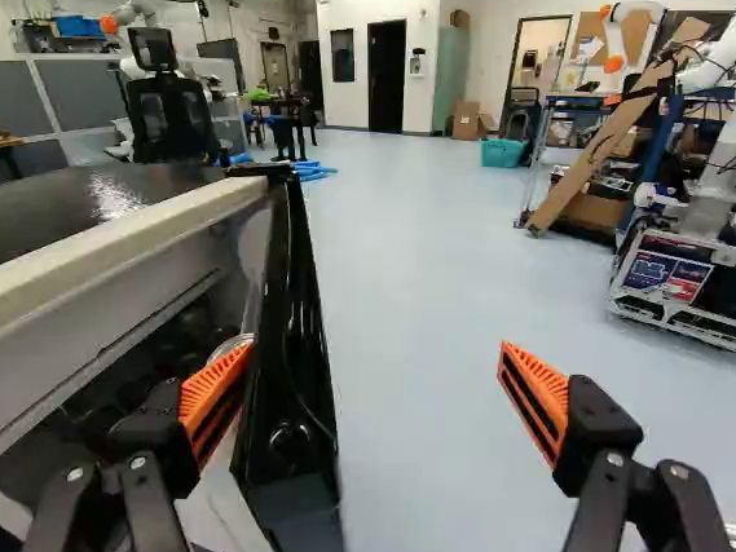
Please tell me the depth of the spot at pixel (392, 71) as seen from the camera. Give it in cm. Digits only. 629.7
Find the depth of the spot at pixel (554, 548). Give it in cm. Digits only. 65.2
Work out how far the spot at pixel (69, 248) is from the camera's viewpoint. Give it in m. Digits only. 0.251
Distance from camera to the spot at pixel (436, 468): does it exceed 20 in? yes
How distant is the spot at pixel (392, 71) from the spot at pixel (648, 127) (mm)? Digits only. 5398
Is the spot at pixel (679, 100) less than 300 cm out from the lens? yes
